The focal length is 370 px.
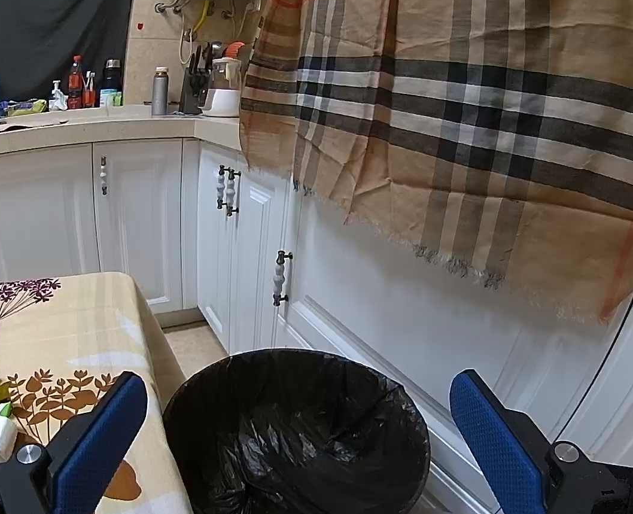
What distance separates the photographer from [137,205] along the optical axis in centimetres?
110.6

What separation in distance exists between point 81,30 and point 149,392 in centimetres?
172.8

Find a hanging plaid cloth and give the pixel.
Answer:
(477, 84)

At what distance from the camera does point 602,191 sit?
23.8 cm

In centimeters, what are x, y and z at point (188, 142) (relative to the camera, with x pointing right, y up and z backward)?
(-41.7, 37.9, -112.1)

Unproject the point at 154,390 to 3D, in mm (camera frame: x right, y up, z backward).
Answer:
(-134, -110, -270)

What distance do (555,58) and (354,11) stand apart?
0.280 meters

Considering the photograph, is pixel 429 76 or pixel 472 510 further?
pixel 472 510

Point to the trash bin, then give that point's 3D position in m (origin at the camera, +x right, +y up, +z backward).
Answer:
[298, 449], at (-0.022, -0.254, -0.443)

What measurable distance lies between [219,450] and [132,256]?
0.947 m

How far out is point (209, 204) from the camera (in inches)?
44.07

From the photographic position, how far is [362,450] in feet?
1.421

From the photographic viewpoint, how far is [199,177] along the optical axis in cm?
117.2

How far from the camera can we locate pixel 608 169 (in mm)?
230

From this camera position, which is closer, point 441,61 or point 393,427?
point 441,61

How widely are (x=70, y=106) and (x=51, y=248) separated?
765mm

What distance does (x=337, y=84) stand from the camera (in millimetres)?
469

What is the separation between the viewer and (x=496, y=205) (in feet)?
1.047

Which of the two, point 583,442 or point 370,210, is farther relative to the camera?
point 370,210
